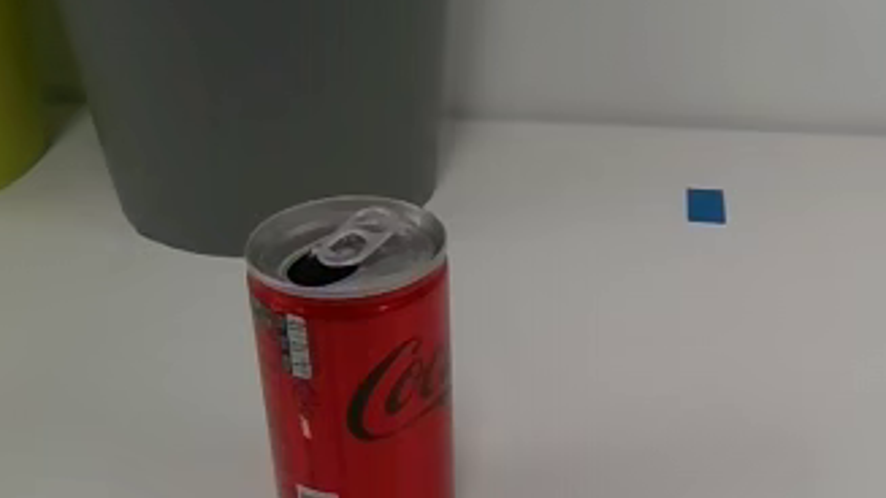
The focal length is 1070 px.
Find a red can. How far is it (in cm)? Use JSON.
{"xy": [353, 323], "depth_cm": 26.3}
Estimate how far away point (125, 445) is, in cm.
36.4
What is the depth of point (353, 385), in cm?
27.1
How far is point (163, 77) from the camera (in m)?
0.435
